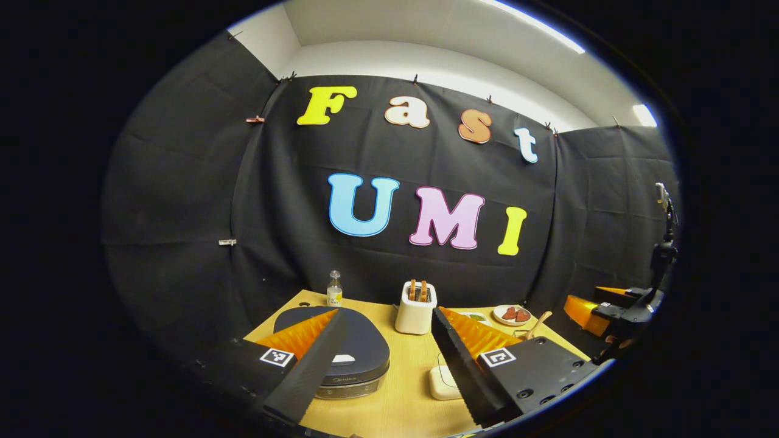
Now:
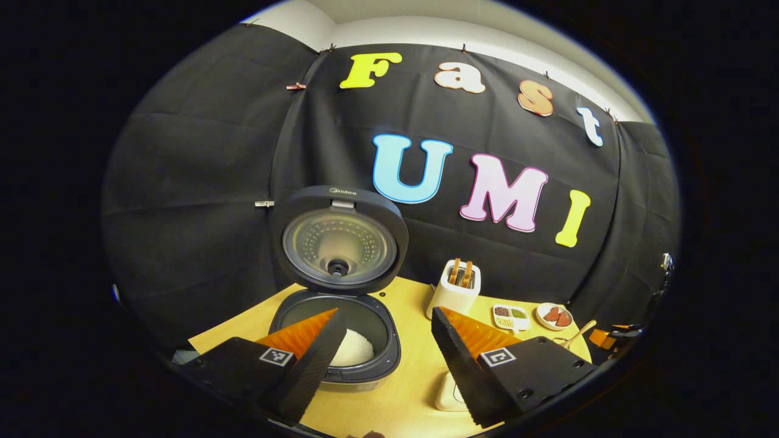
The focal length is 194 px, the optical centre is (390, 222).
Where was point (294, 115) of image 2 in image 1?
[252, 152]
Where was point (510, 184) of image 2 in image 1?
[451, 210]
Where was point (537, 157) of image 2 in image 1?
[474, 183]
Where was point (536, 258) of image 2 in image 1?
[483, 269]
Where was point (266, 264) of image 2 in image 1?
[236, 299]
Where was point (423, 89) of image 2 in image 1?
[374, 126]
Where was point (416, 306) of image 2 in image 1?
[384, 323]
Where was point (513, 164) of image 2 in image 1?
[453, 193]
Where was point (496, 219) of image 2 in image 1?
[442, 242]
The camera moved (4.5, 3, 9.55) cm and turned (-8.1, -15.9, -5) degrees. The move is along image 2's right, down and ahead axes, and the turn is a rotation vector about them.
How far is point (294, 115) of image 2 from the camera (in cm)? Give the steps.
In image 1: (252, 152)
Lens distortion: too large to triangulate
Estimated depth ~ 79.5 cm
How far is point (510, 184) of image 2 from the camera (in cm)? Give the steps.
In image 1: (451, 210)
Lens distortion: too large to triangulate
Estimated depth ~ 66.0 cm
